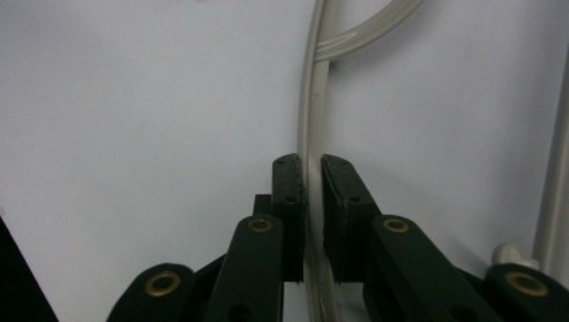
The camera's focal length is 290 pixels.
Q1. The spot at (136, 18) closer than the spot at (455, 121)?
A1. No

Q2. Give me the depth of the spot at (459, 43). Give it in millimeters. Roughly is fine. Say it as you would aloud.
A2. Ninety-eight millimetres

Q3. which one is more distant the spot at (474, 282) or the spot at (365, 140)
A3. The spot at (365, 140)

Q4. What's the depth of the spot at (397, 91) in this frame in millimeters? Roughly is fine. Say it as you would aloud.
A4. Ninety-seven millimetres

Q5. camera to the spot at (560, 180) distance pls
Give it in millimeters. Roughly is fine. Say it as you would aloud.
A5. Eighty-two millimetres

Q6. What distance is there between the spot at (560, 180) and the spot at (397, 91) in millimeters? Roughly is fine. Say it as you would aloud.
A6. Fifty-two millimetres

